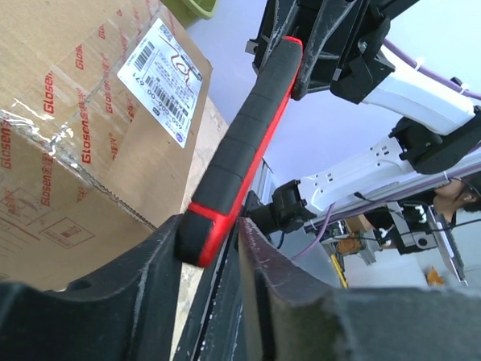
The fingertips would come level with the box at 75,168 after a forward move of 24 mm.
The side offset from the fingertips to the box at 75,168 works out to 68 mm left.
The distance from the fingertips to the red-and-black plastic-handled utility knife at 213,209 is 33 mm.
